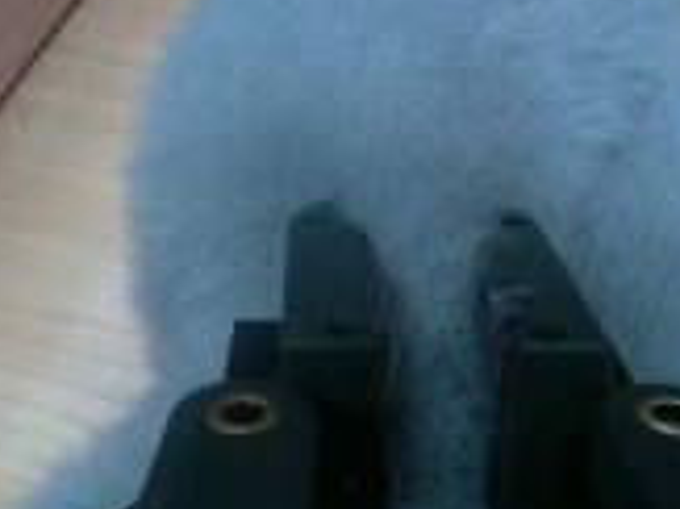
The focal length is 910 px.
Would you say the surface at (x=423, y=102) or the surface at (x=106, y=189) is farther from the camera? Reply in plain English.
Of the surface at (x=423, y=102) and the surface at (x=106, y=189), the one sitting further away is the surface at (x=106, y=189).
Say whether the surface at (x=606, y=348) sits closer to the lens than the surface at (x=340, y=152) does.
Yes
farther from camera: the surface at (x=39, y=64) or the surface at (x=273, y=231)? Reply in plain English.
Of the surface at (x=39, y=64) and the surface at (x=273, y=231), the more distant from the viewpoint is the surface at (x=39, y=64).
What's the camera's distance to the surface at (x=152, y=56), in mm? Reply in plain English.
The range from the camera to the surface at (x=152, y=56) is 298 mm.
